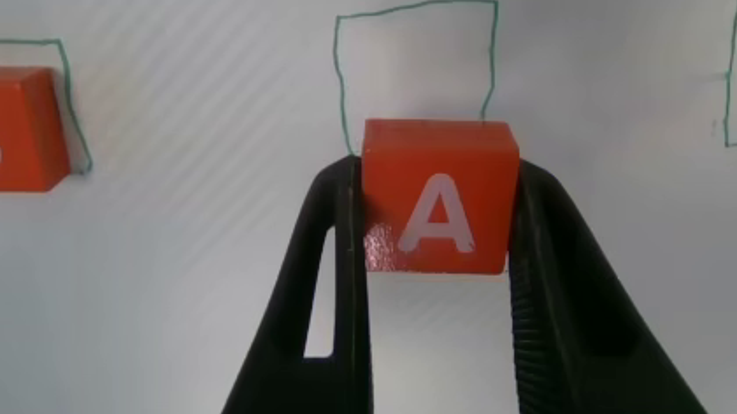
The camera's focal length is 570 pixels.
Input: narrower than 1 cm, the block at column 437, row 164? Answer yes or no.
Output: no
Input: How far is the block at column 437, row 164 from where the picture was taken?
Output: 10.6 cm
